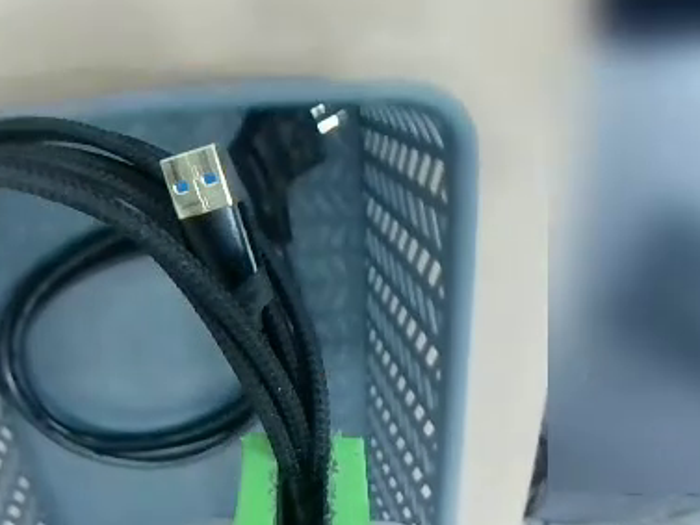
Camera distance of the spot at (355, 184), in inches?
13.0 inches or so.
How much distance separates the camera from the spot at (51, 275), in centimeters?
Estimated at 31.1 centimeters.
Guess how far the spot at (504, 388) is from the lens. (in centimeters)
That's 40.0 centimeters.
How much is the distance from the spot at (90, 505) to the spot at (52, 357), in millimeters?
Estimated: 103 millimeters.
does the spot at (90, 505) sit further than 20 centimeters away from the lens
yes
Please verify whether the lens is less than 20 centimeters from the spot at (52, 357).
no
